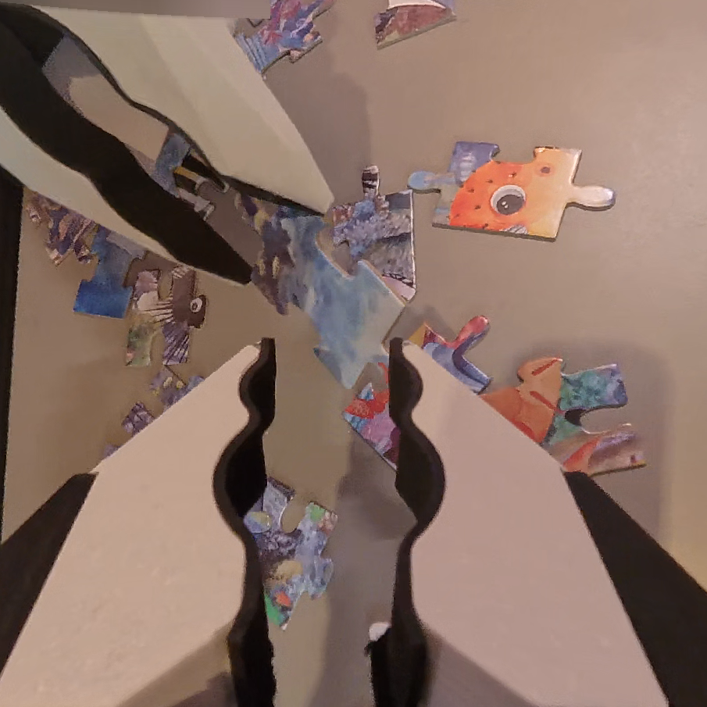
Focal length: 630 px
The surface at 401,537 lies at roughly 21.7 centimetres from the camera.
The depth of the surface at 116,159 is 17.1 centimetres.
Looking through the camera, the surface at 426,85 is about 26.7 centimetres away.
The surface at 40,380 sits 30.5 centimetres from the camera.
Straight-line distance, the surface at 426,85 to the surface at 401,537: 18.0 centimetres.
